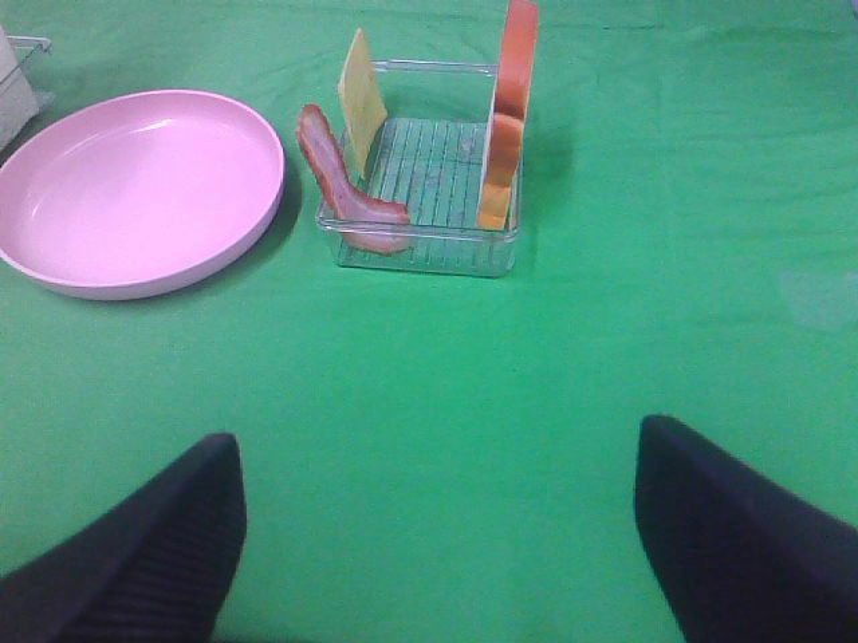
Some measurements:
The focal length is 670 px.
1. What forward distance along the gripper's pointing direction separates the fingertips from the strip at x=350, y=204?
Looks like 347 millimetres.
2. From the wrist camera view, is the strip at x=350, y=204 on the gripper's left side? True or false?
true
